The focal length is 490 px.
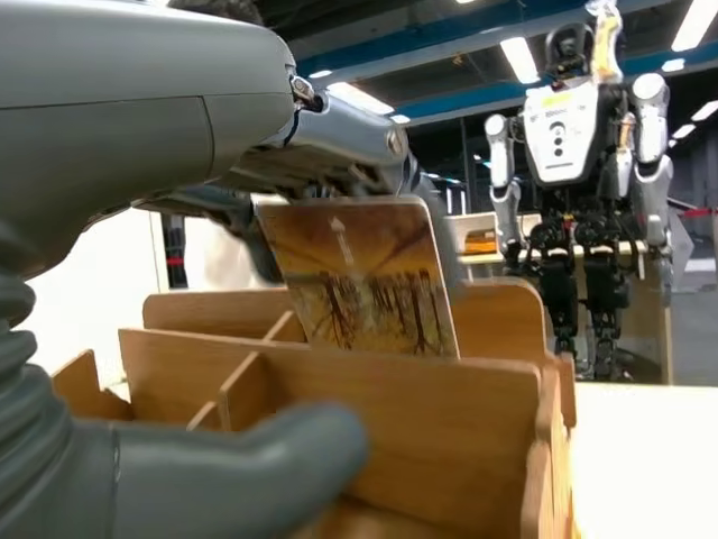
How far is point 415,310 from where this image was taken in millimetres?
140

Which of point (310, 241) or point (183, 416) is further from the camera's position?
point (183, 416)

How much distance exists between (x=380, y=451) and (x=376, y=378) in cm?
2.5

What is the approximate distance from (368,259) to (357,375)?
4.3 cm

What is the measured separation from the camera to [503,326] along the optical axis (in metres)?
0.169

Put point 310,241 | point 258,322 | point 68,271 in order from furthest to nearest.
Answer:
point 68,271 > point 258,322 > point 310,241

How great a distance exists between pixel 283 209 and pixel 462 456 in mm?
89

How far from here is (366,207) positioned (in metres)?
0.126

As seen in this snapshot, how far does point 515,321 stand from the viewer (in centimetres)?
16.7

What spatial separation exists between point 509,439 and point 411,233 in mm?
63

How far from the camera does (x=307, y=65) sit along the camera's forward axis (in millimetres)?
4945

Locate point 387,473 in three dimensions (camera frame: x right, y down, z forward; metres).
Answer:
(0.009, 0.066, 0.157)

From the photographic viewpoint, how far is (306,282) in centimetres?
15.4

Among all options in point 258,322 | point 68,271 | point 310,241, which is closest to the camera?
point 310,241

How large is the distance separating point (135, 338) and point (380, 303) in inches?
5.44

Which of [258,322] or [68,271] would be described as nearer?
[258,322]

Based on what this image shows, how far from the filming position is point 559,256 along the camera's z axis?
200.1cm

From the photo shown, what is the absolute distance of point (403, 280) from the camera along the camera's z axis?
136mm

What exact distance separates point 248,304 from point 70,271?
0.449 metres

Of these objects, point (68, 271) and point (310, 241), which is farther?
point (68, 271)

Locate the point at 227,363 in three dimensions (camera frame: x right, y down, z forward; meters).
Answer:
(-0.052, 0.037, 0.193)

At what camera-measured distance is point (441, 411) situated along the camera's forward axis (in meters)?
0.143

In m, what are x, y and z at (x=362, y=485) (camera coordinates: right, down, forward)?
(0.001, 0.073, 0.163)
